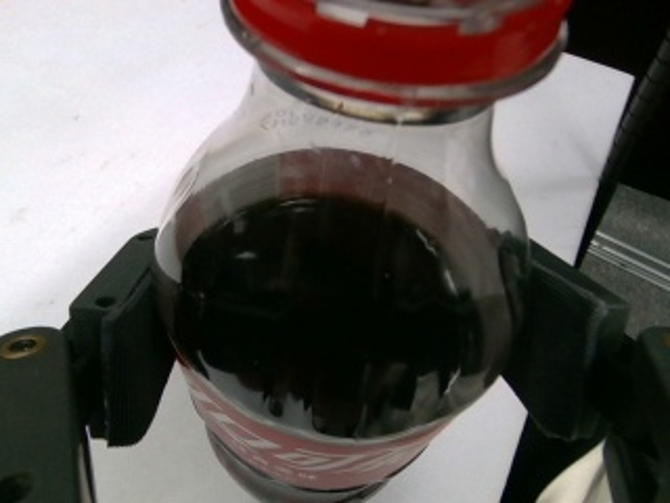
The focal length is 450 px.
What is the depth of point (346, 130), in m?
0.063
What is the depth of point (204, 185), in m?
0.077
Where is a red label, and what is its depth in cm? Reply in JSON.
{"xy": [333, 464], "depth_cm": 8.4}
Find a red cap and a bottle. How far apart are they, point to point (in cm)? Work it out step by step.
Red cap: at (377, 49), depth ≈ 5.0 cm
Bottle: at (340, 248), depth ≈ 6.7 cm
Difference in the image plane ≈ 2.2 cm
Depth difference = 6.7 - 5.0 = 1.7 cm
Distance = √(difference in the image plane² + depth difference²) = √(2.2² + 1.7²) = 2.8 cm
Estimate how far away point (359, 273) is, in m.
0.067
